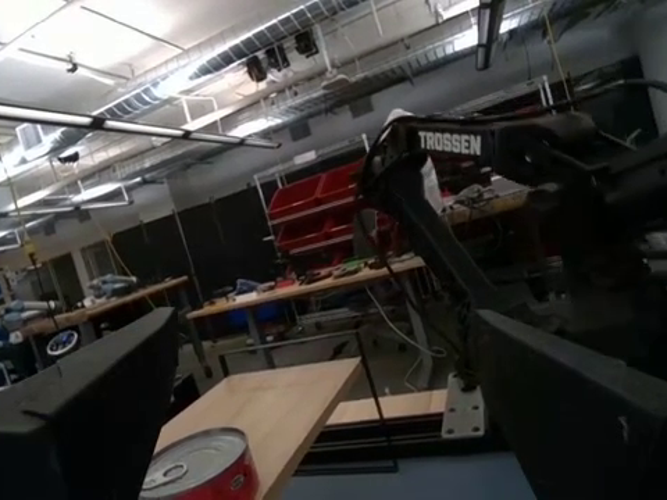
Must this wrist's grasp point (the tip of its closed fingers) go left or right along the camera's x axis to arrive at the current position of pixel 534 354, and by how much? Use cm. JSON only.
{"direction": "right", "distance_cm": 3.8}

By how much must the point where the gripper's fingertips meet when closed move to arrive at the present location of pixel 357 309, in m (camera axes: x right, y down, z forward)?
(0.178, 0.435, 3.375)

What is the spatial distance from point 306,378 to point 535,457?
17.75 inches

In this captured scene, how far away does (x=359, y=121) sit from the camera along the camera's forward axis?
4699mm

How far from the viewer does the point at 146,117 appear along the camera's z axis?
4.373 meters

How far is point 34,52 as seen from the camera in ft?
10.365

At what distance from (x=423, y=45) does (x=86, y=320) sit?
11.808 ft

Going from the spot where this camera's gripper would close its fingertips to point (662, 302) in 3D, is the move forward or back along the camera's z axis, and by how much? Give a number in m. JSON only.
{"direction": "forward", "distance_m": 0.252}

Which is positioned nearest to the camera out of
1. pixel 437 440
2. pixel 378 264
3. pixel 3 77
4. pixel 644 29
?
pixel 437 440

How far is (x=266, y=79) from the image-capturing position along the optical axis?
4233 millimetres

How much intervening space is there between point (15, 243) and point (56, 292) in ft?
2.472

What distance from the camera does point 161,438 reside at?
45.6 centimetres

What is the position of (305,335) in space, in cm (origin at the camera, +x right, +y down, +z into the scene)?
(-23.6, 68.8, 361.0)

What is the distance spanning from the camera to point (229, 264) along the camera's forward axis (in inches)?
166.59

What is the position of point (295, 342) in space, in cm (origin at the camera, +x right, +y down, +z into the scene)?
(-30.7, 72.7, 352.1)

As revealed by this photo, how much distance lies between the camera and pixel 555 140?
1.300 feet

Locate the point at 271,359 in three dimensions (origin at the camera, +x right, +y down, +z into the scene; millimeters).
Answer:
(-472, 824, 3360)

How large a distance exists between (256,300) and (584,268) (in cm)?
240.7

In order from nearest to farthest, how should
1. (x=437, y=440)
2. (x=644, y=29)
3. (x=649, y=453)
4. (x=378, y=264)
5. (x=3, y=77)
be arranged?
(x=649, y=453) → (x=437, y=440) → (x=378, y=264) → (x=3, y=77) → (x=644, y=29)

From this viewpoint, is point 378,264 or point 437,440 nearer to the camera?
point 437,440

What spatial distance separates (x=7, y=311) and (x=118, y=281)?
0.816 m

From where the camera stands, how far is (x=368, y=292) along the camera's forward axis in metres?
3.151

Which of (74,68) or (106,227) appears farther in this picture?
(106,227)

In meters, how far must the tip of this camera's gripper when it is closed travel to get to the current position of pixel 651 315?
0.343

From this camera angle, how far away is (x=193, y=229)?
4416 mm

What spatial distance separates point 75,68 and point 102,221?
174.3 centimetres

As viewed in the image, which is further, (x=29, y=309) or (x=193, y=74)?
(x=193, y=74)
